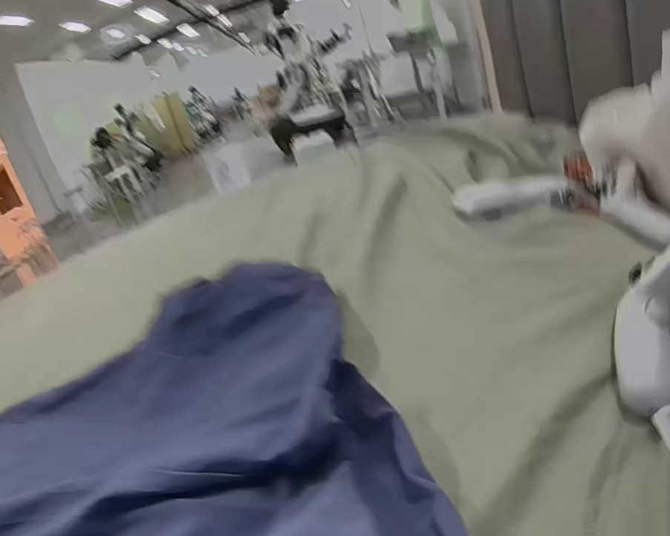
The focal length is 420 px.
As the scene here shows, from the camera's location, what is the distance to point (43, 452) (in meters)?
0.289

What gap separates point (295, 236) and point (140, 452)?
32.2 centimetres

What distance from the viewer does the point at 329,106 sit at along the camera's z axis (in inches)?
154.79

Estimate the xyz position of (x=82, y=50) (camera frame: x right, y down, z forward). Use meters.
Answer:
(-4.007, -3.731, 5.592)

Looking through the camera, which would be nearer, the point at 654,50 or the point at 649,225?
the point at 649,225

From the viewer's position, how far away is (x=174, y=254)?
63.5 centimetres

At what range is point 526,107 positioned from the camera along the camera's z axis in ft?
2.620

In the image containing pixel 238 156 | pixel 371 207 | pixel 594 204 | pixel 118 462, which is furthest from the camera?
pixel 238 156

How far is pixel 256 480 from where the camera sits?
0.640 ft

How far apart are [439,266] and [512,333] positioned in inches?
4.40

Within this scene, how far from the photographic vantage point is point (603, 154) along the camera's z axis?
0.394 metres

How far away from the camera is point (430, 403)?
22.4cm

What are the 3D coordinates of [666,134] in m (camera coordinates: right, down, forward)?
(0.278, -0.136, 0.285)

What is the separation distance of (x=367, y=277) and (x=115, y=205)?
19.331 ft

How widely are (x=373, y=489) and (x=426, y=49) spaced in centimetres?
375.0

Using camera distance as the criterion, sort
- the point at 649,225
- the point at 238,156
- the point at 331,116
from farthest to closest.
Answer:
the point at 238,156, the point at 331,116, the point at 649,225

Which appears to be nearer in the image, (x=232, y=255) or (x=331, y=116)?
(x=232, y=255)

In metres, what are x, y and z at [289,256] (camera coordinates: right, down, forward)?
(-0.051, -0.014, 0.472)

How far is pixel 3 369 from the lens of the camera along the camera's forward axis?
0.507 metres

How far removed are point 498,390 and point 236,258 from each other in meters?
0.382

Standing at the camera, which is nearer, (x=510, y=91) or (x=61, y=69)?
(x=510, y=91)

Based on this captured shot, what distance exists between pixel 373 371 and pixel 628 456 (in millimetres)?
161

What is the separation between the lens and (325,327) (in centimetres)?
28.7
